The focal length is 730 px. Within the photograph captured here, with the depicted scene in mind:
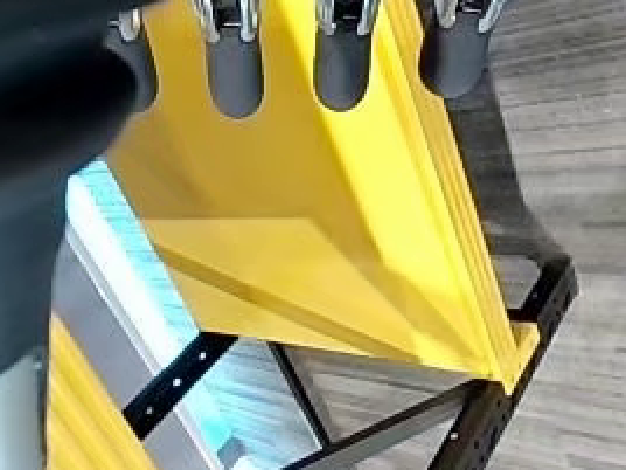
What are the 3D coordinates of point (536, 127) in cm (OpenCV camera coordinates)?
(22.1, -10.7, 73.0)

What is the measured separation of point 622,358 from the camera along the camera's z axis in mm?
840

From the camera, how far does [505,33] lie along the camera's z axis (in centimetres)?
68.8

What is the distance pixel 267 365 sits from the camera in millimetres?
1170

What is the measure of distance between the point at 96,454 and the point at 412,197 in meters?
0.345

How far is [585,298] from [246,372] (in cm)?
59.2

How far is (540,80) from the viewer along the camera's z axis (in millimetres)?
698

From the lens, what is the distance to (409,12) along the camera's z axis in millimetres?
542

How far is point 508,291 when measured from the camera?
869 millimetres

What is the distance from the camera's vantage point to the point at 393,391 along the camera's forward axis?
42.63 inches

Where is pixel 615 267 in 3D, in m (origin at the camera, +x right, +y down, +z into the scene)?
(0.314, 0.033, 0.776)

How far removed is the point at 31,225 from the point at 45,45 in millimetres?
15

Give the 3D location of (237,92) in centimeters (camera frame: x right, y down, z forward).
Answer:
(-1.9, -3.6, 18.4)

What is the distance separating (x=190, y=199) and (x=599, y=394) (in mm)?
530

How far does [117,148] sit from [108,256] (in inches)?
17.16

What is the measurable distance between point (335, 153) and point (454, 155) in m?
0.099

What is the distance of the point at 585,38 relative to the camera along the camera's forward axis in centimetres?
65.4

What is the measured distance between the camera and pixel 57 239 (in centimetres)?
6.4
